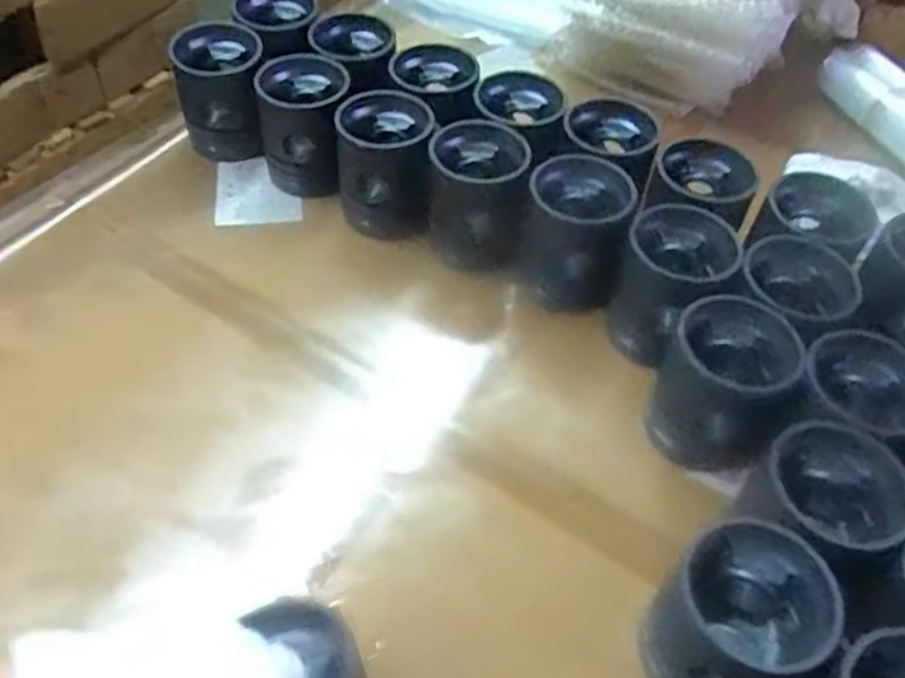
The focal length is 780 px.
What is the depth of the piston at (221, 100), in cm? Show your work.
Edge pixels: (214, 21), (214, 162)
Real span ≈ 14.9 cm
Span in pixels = 162 - 21 = 141 px
Depth = focal length * real span / span in pixels = 780 * 14.9 / 141 = 82.4 cm
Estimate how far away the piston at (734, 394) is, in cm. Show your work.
Edge pixels: (724, 295), (724, 470)
Real span ≈ 13.6 cm
Span in pixels = 470 - 295 = 175 px
Depth = focal length * real span / span in pixels = 780 * 13.6 / 175 = 60.6 cm
